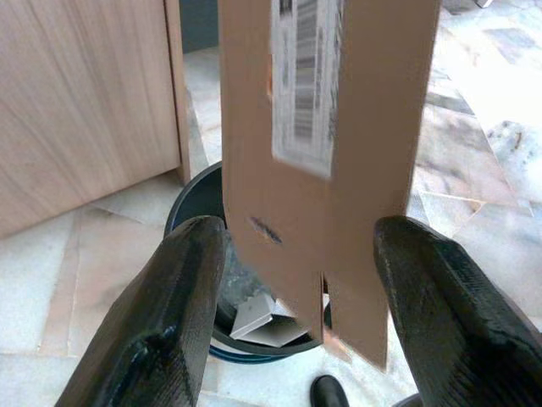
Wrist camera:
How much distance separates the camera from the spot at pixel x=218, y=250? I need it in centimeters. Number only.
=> 9.1
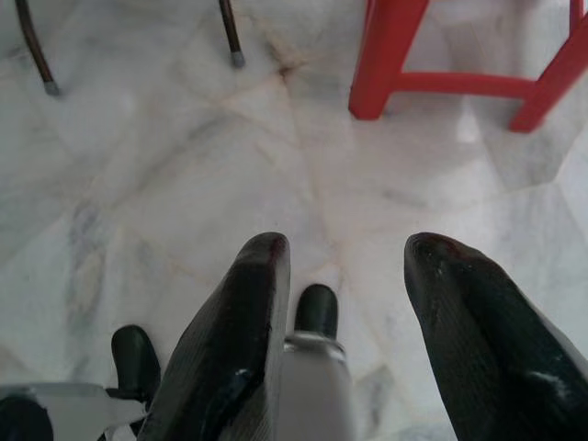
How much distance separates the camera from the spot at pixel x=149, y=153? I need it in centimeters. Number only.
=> 74.6
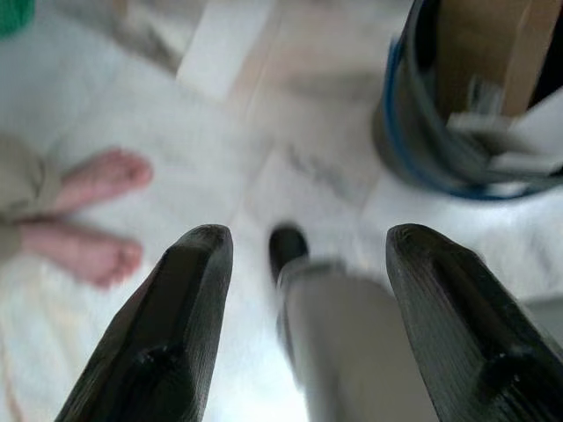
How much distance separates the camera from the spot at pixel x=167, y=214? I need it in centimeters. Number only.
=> 64.6
